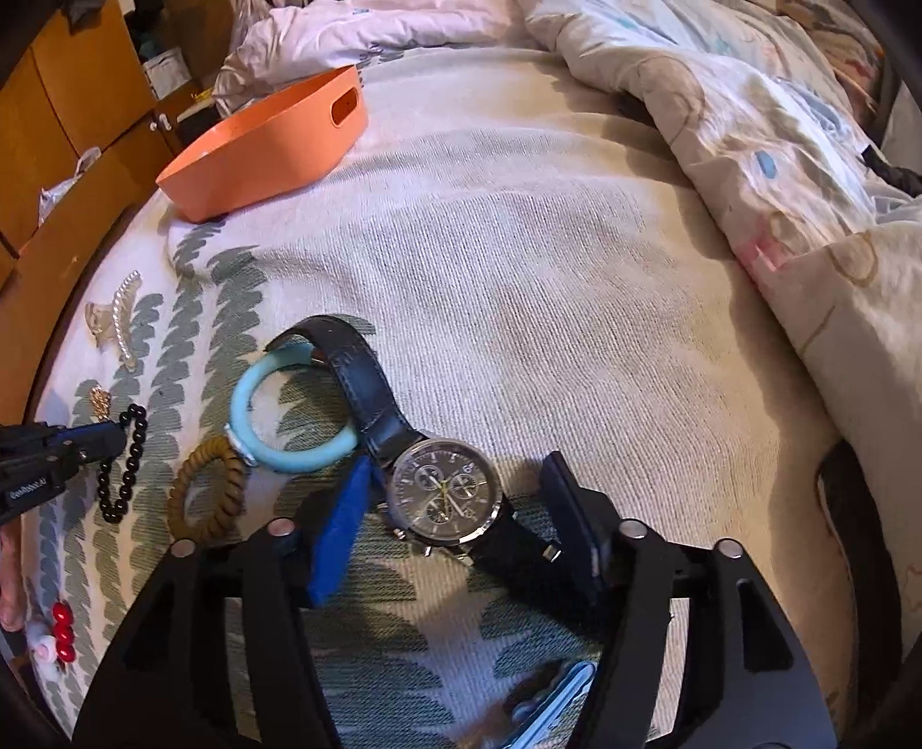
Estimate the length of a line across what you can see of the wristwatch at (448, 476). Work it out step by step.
True span ≈ 3.6 cm
Endpoints: (390, 522), (480, 451)
Span in the image = sqrt((480 - 390)^2 + (522 - 451)^2) = 115 px
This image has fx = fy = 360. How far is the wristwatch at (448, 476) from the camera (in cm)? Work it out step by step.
Distance from the camera = focal length * true span / span in the image = 360 * 3.6 / 115 = 11.3 cm
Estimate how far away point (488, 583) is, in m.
0.094
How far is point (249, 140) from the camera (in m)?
0.180
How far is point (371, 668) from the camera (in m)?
0.081
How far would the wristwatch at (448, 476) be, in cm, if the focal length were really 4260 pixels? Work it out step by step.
Distance from the camera = focal length * true span / span in the image = 4260 * 3.6 / 115 = 133.4 cm
